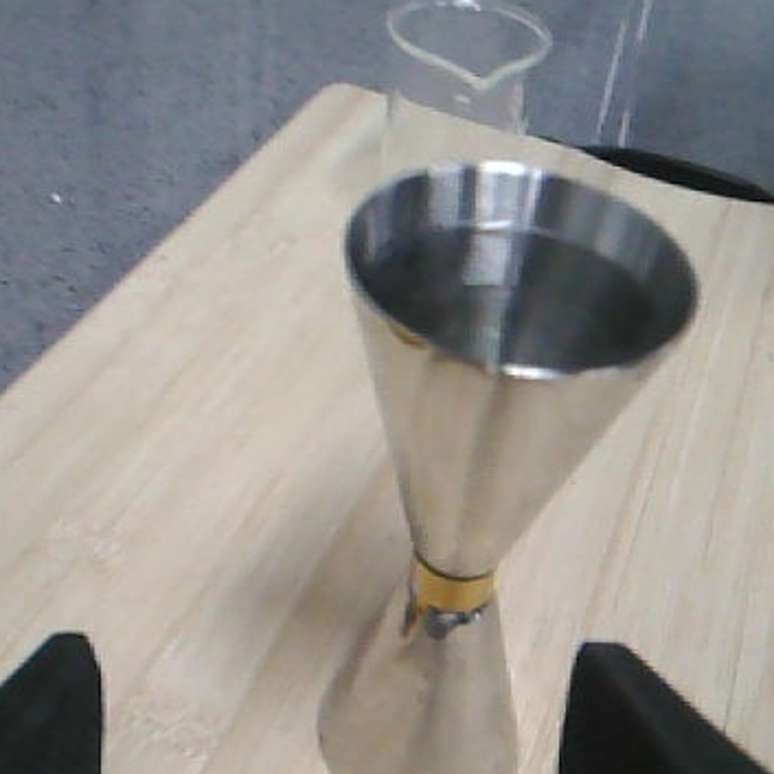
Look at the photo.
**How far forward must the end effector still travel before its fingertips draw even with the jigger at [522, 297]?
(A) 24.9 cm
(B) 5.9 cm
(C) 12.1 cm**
(B)

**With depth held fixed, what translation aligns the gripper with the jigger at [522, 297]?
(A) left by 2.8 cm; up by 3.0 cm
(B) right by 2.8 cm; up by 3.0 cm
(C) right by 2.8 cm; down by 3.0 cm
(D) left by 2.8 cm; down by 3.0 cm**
(B)

